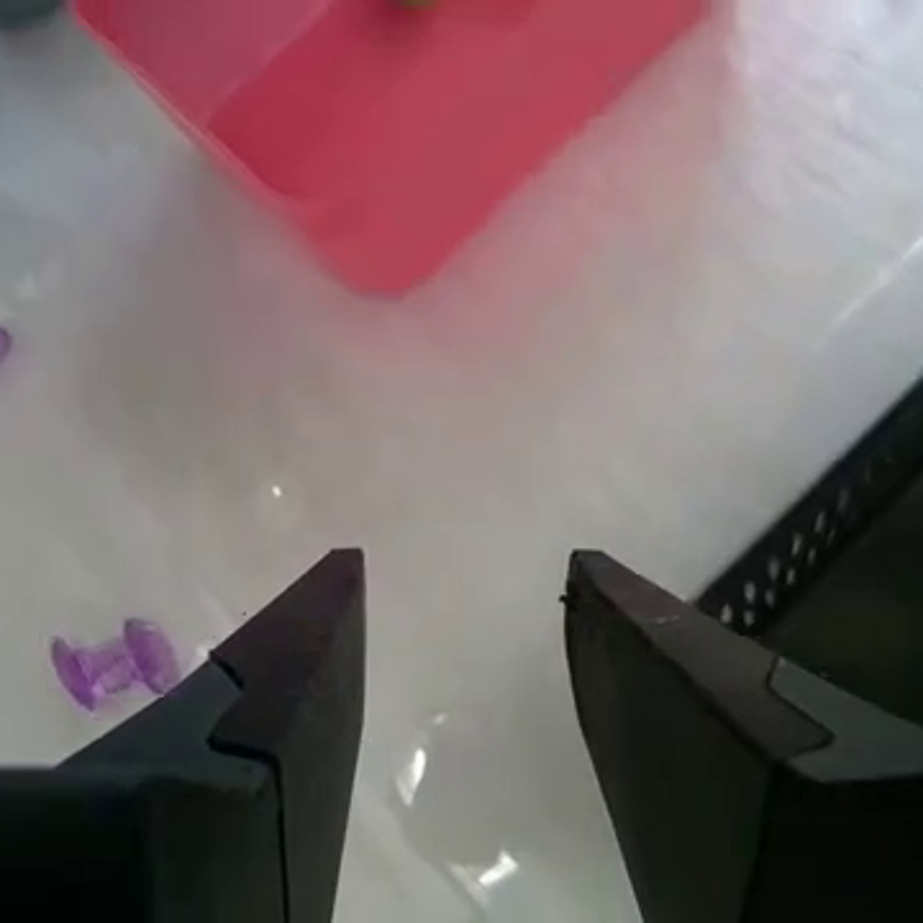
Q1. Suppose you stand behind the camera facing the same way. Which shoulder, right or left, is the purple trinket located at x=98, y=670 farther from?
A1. Right

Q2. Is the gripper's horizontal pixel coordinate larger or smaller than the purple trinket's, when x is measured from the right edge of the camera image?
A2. Smaller

